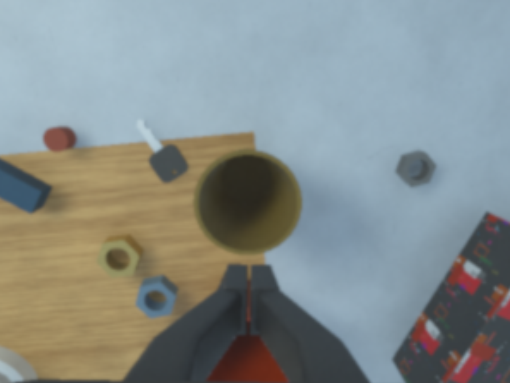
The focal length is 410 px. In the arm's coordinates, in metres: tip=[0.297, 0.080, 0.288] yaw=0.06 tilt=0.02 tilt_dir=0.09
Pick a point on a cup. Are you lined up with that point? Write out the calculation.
Cup: pixel (248, 201)
Spot straight below the gripper: (245, 184)
Offset right in the image ~ 0.002 m
Offset up in the image ~ -0.015 m
Image right, in the arm's axes = (cos(yaw), sin(yaw)) = (cos(0.06), sin(0.06)) = (0.998, 0.060)
Image up, in the arm's axes = (-sin(yaw), cos(yaw)) = (-0.060, 0.998)
Move = offset right * image right + offset up * image up = 0.002 * (0.998, 0.060) + (-0.015) * (-0.060, 0.998) = (0.003, -0.015) m
Goal = tip + move = (0.297, 0.080) + (0.003, -0.015) = (0.300, 0.065) m
Distance to move = sqrt(0.003**2 + (-0.015)**2) = 0.015 m
Lined up (within 0.02 m)? 0.015 < 0.02, so yes
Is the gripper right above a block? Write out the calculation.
Block: pixel (11, 184)
Spot straight below the gripper: (245, 184)
Offset right in the image ~ -0.183 m
Offset up in the image ~ 0.001 m
Image right, in the arm's axes = (cos(yaw), sin(yaw)) = (cos(0.06), sin(0.06)) = (0.998, 0.060)
Image up, in the arm's axes = (-sin(yaw), cos(yaw)) = (-0.060, 0.998)
Move = offset right * image right + offset up * image up = -0.183 * (0.998, 0.060) + 0.001 * (-0.060, 0.998) = (-0.183, -0.010) m
Goal = tip + move = (0.297, 0.080) + (-0.183, -0.010) = (0.114, 0.070) m
Distance to move = sqrt((-0.183)**2 + (-0.010)**2) = 0.183 m
Lined up (within 0.02 m)? 0.183 >= 0.02, so no
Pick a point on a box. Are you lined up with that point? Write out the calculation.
Box: pixel (502, 313)
Spot straight below the gripper: (245, 184)
Offset right in the image ~ 0.191 m
Offset up in the image ~ -0.082 m
Image right, in the arm's axes = (cos(yaw), sin(yaw)) = (cos(0.06), sin(0.06)) = (0.998, 0.060)
Image up, in the arm's axes = (-sin(yaw), cos(yaw)) = (-0.060, 0.998)
Move = offset right * image right + offset up * image up = 0.191 * (0.998, 0.060) + (-0.082) * (-0.060, 0.998) = (0.196, -0.070) m
Goal = tip + move = (0.297, 0.080) + (0.196, -0.070) = (0.493, 0.010) m
Distance to move = sqrt(0.196**2 + (-0.070)**2) = 0.208 m
Lined up (within 0.02 m)? 0.208 >= 0.02, so no
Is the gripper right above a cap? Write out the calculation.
Cap: pixel (59, 138)
Spot straight below the gripper: (245, 184)
Offset right in the image ~ -0.143 m
Offset up in the image ~ 0.037 m
Image right, in the arm's axes = (cos(yaw), sin(yaw)) = (cos(0.06), sin(0.06)) = (0.998, 0.060)
Image up, in the arm's axes = (-sin(yaw), cos(yaw)) = (-0.060, 0.998)
Move = offset right * image right + offset up * image up = -0.143 * (0.998, 0.060) + 0.037 * (-0.060, 0.998) = (-0.145, 0.028) m
Goal = tip + move = (0.297, 0.080) + (-0.145, 0.028) = (0.152, 0.108) m
Distance to move = sqrt((-0.145)**2 + 0.028**2) = 0.148 m
Lined up (within 0.02 m)? 0.148 >= 0.02, so no
